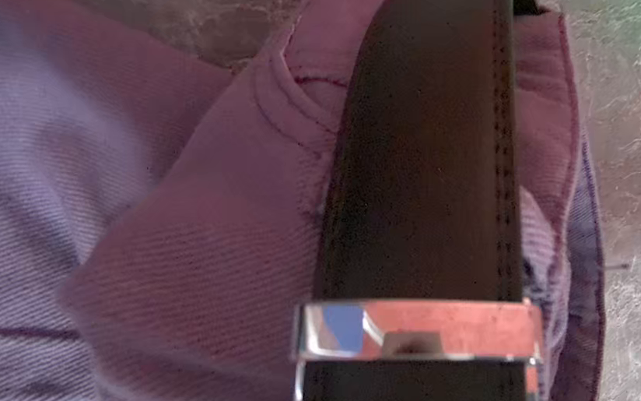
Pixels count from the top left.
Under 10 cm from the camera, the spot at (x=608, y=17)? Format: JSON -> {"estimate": false}
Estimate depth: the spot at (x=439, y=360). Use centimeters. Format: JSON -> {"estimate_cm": 7.8}
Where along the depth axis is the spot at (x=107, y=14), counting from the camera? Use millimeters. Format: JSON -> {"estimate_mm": 178}
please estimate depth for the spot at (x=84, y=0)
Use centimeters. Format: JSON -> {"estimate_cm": 17.4}
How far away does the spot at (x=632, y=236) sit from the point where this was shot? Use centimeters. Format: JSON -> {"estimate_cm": 34.7}
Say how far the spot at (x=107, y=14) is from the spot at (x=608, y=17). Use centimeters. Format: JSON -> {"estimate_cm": 27.2}
